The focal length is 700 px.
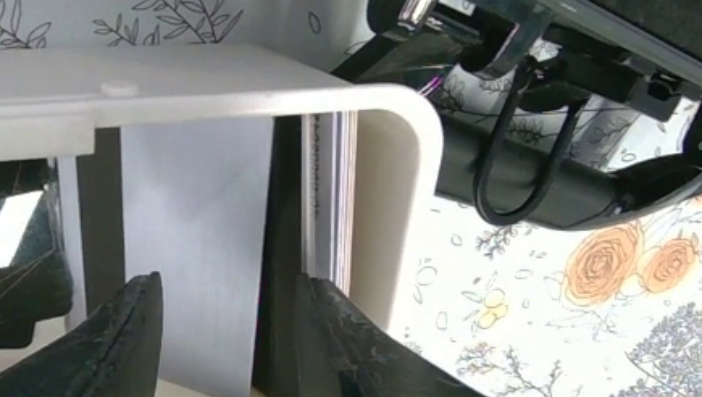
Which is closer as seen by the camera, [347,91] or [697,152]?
[347,91]

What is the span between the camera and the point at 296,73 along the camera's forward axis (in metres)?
0.142

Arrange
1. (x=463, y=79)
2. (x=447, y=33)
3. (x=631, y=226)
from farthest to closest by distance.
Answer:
(x=631, y=226) → (x=463, y=79) → (x=447, y=33)

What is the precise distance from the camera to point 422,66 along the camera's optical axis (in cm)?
16.0

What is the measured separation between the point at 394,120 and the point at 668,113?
0.278 feet

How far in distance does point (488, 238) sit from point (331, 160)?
0.124 metres

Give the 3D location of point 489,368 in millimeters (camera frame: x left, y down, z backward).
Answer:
(-54, 68, -288)

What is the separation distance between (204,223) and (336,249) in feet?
0.132

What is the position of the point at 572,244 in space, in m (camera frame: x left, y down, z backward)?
(-0.082, 0.017, -0.277)

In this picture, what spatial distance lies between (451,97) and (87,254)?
0.382 feet

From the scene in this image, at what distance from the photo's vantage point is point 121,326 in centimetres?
10.3

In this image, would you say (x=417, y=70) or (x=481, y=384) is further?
(x=481, y=384)

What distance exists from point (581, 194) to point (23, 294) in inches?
6.62

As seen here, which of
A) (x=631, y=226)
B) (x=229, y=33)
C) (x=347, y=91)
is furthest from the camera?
(x=631, y=226)

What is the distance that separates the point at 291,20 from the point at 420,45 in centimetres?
4.4

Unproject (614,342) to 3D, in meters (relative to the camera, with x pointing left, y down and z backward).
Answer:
(-0.113, 0.063, -0.322)

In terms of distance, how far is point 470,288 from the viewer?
261mm

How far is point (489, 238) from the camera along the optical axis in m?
0.254

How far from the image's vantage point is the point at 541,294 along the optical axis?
0.926ft

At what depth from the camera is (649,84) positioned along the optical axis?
183 millimetres

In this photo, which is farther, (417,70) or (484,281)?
(484,281)

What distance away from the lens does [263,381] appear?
0.179 meters

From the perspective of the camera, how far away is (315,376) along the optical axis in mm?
117
